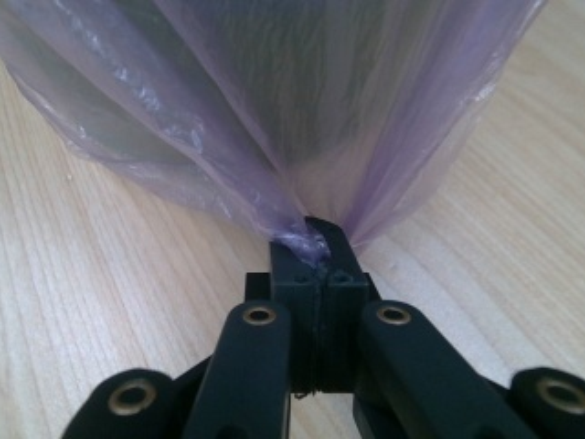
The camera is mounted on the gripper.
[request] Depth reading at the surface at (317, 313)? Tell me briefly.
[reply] Approximately 0.080 metres.
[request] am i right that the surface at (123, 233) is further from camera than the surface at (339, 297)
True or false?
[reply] True
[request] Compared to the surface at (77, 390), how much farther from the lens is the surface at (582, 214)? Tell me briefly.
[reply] About 0.041 metres further away.
